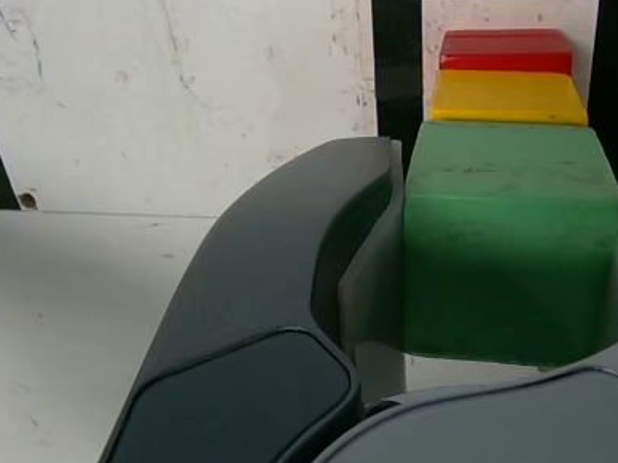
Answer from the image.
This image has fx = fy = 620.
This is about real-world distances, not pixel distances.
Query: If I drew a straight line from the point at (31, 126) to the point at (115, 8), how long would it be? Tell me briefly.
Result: Close to 7.0 centimeters.
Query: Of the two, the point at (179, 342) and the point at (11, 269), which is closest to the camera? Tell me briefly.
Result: The nearer one is the point at (179, 342).
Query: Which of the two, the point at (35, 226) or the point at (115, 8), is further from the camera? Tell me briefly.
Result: The point at (35, 226) lies farther out.
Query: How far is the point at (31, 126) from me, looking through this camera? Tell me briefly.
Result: About 28.1 centimeters.
